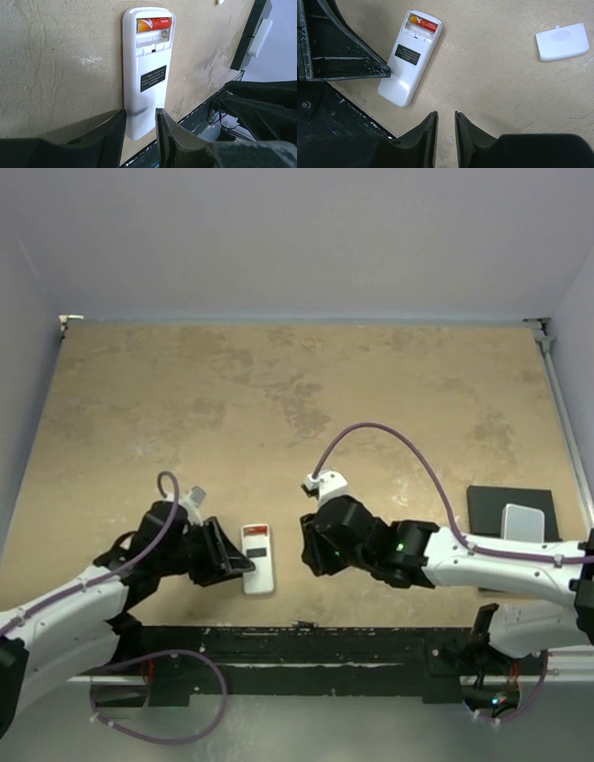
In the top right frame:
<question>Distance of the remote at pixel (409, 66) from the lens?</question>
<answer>In this image, the depth of the remote at pixel (409, 66) is roughly 20.9 centimetres.</answer>
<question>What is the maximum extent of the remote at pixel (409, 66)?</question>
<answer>Taking its longest dimension, the remote at pixel (409, 66) measures about 13.2 centimetres.</answer>
